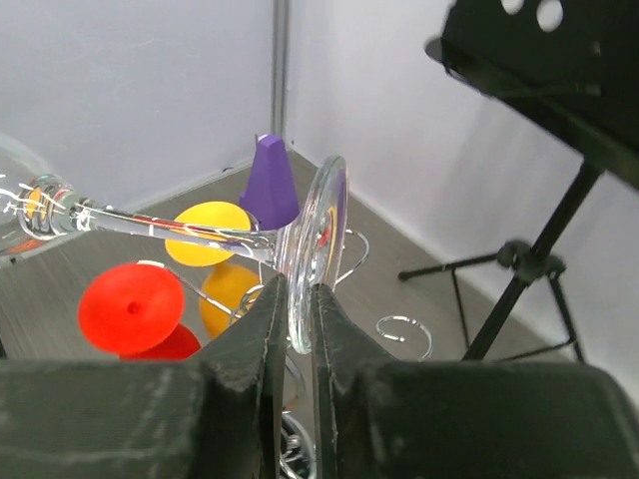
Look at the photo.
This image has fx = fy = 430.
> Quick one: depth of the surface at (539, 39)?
It's roughly 0.383 m from the lens.
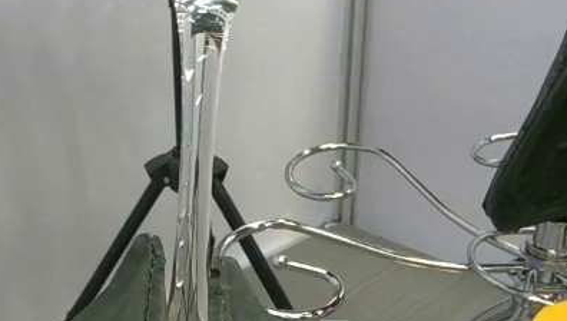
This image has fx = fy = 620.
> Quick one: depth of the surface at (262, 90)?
It's roughly 0.874 m from the lens.
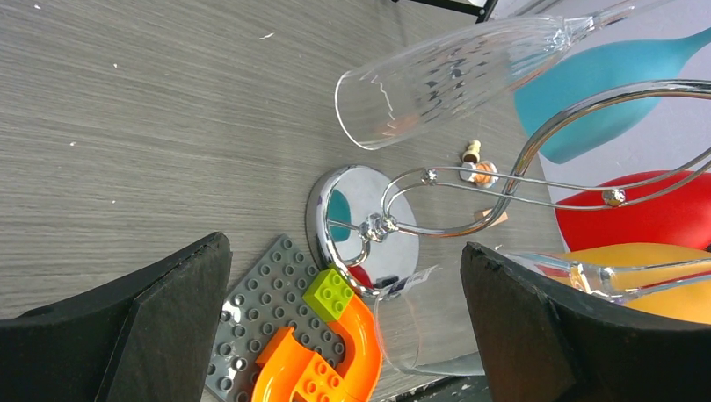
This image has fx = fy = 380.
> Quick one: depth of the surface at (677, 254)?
It's roughly 0.232 m from the lens.
